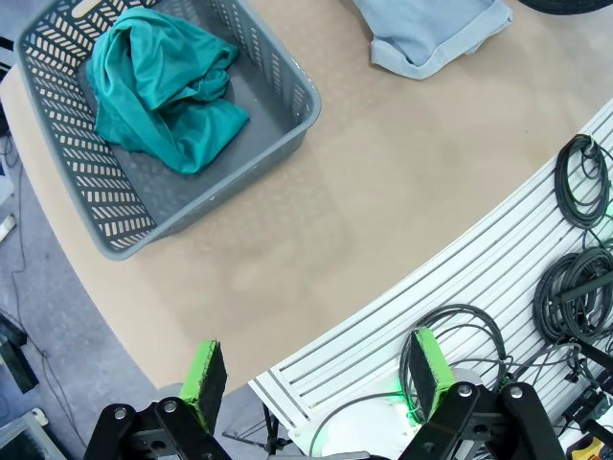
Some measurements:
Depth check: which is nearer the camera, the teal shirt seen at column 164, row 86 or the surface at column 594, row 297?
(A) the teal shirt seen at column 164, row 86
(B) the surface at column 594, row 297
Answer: A
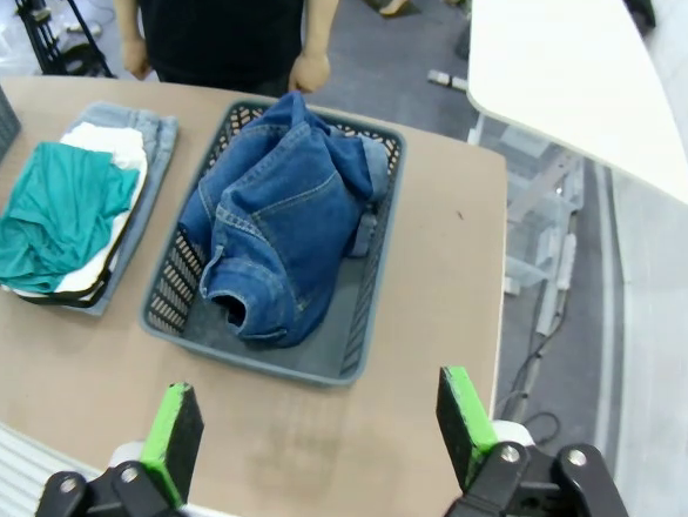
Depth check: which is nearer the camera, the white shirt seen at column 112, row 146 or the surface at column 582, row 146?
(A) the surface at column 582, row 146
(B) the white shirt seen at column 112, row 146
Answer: B
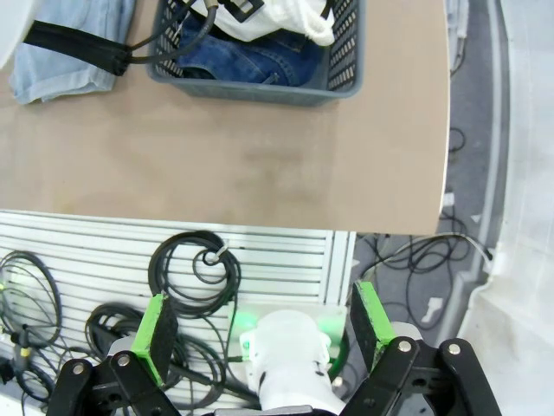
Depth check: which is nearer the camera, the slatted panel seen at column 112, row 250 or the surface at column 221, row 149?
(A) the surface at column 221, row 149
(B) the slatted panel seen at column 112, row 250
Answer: A
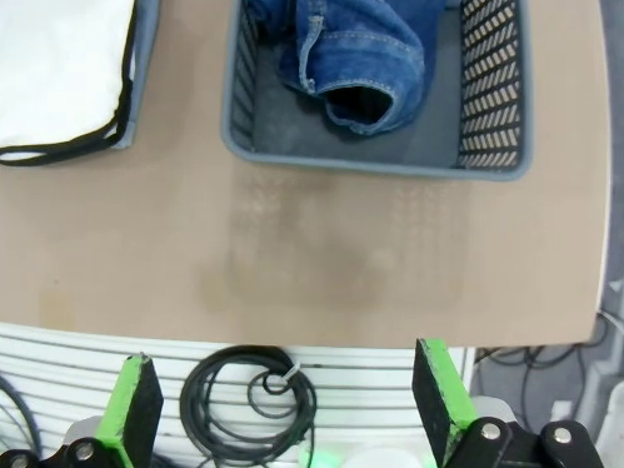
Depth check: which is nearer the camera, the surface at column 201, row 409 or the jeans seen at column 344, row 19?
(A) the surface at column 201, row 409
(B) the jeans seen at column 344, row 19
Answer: B
